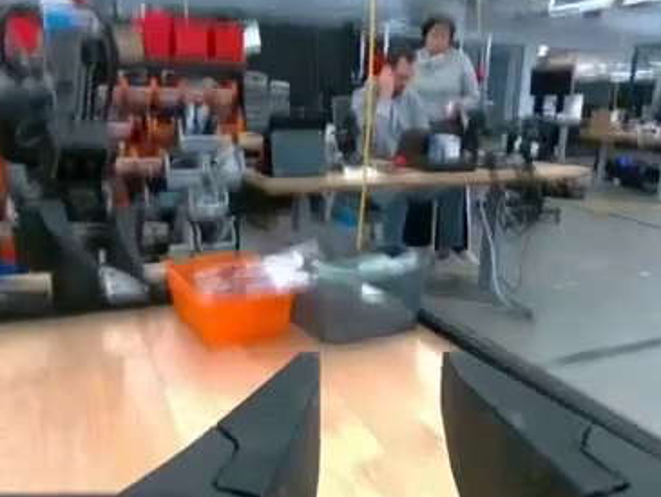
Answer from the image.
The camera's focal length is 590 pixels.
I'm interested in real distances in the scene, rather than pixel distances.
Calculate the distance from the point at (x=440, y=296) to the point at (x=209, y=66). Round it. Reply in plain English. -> I get 1.8 m.
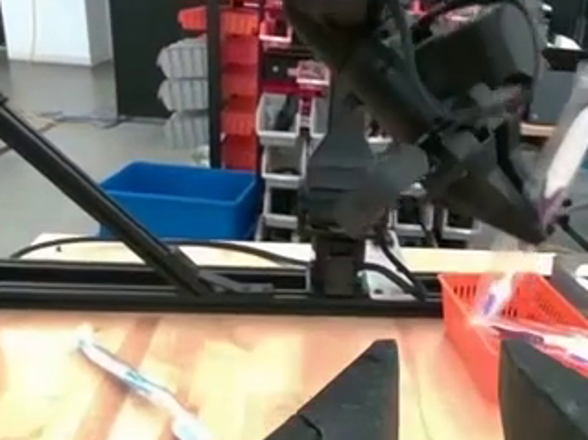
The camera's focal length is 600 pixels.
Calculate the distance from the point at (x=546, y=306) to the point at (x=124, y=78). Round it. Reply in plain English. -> I get 4.1 m.
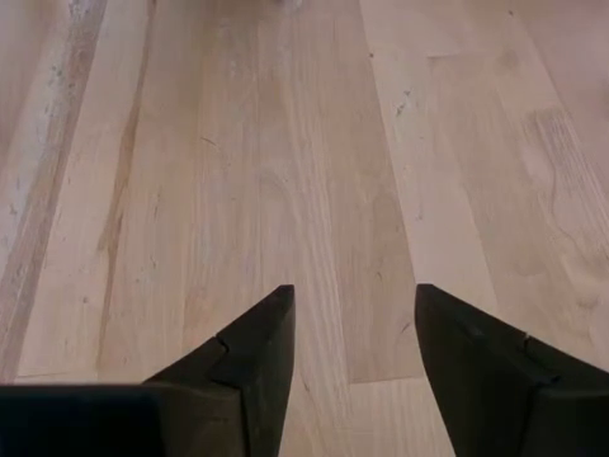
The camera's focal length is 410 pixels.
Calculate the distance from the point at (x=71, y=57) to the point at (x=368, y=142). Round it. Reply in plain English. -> I get 0.3 m.
